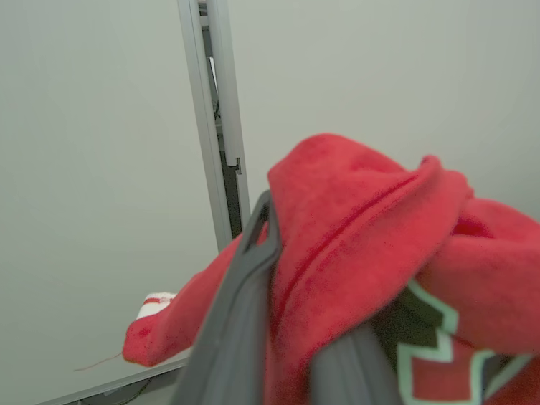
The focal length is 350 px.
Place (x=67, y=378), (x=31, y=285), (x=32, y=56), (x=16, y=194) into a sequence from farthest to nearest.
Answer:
(x=67, y=378)
(x=31, y=285)
(x=16, y=194)
(x=32, y=56)

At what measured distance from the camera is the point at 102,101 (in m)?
0.560

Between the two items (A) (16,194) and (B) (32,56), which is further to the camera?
(A) (16,194)

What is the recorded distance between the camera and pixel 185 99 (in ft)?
1.952

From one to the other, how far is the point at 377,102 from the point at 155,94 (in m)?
0.418

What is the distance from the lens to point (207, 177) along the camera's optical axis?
653 mm

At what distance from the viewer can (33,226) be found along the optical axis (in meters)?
0.595

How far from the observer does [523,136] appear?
820 mm

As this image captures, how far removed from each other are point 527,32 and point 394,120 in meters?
0.377

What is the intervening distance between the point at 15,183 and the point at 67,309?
246 millimetres

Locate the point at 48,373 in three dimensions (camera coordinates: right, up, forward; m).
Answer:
(-0.422, -0.327, 0.696)

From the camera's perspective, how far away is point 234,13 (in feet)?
1.842

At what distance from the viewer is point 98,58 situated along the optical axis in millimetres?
536

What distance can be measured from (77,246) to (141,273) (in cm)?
12.2

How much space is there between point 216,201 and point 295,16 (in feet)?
1.183

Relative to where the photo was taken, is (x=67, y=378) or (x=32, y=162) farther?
(x=67, y=378)

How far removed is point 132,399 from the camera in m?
0.797

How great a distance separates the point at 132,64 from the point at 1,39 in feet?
0.573

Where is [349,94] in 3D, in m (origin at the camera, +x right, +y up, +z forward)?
(0.154, 0.209, 0.664)

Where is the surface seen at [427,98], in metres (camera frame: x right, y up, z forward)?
(0.333, 0.220, 0.711)

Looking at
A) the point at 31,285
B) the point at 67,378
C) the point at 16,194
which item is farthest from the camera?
the point at 67,378

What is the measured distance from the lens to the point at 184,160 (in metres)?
0.631
